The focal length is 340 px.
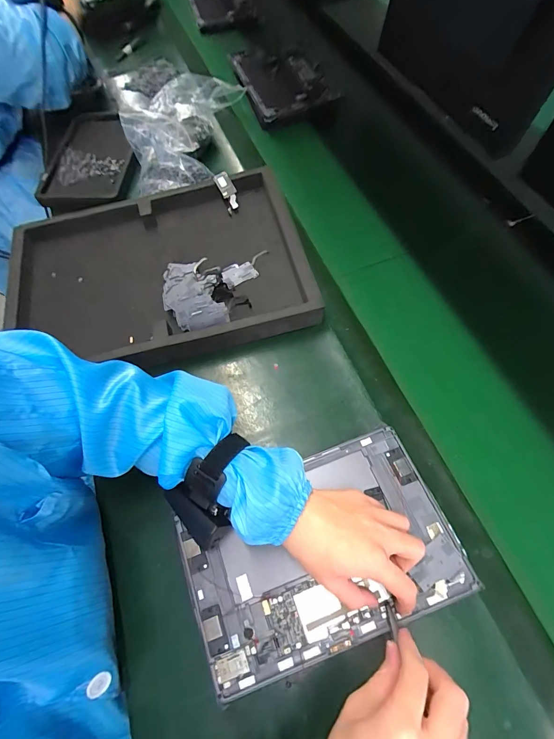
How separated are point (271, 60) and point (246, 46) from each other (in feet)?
0.240

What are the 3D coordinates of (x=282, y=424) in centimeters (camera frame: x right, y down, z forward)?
(0.5, 6.9, 42.0)

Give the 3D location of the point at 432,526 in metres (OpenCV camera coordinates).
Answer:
(0.153, 0.156, 0.342)

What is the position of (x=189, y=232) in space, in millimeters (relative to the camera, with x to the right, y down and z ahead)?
(-141, -217, 551)

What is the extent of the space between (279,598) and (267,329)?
303 mm

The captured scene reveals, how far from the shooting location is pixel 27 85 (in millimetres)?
606

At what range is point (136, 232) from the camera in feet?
1.808

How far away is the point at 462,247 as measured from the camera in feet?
2.036

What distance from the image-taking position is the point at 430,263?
0.649m

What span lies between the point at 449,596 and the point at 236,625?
197 millimetres

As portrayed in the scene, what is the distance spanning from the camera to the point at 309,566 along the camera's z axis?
0.926 feet

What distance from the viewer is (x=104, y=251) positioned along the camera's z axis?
535 millimetres

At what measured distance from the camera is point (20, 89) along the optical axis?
610 millimetres

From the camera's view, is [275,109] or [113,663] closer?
[113,663]

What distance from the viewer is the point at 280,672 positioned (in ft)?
0.962

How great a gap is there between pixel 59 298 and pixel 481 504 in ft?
2.055

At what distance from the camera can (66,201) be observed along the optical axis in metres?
0.574

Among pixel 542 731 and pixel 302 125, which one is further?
pixel 302 125

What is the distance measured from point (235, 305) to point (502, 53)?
52.3 centimetres

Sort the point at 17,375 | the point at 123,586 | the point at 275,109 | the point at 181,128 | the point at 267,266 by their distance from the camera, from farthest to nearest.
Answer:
the point at 275,109 > the point at 181,128 > the point at 267,266 > the point at 123,586 > the point at 17,375

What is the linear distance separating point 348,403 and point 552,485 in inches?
9.96

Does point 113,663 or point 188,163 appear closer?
point 113,663

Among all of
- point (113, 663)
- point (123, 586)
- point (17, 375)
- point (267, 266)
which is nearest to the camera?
point (17, 375)
